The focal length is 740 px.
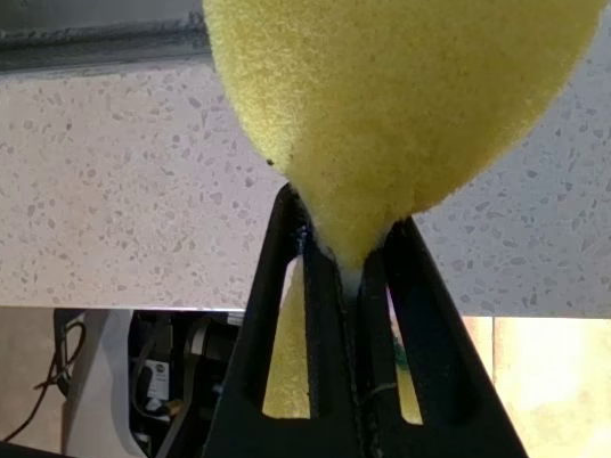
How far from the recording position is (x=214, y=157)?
0.299m

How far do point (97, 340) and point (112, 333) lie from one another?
3.4 cm

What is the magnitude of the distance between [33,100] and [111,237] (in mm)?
68

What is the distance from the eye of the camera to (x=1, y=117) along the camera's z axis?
0.317 m

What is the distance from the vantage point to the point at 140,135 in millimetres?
304

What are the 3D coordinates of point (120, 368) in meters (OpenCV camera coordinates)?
(-0.291, 0.218, 1.129)

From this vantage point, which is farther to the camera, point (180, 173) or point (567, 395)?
point (567, 395)

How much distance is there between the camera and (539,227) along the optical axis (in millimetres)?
277

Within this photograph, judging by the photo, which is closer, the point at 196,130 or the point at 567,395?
the point at 196,130

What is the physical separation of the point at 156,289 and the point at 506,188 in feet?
0.503

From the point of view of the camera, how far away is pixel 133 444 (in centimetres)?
114.3

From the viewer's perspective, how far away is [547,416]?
1.253 m

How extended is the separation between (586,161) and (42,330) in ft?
4.157

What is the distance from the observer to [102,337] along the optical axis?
1139 mm

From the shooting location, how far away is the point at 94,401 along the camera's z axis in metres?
1.156

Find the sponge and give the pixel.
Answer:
(385,33)

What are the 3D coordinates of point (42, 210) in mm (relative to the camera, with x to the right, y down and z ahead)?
(-119, -9, 323)
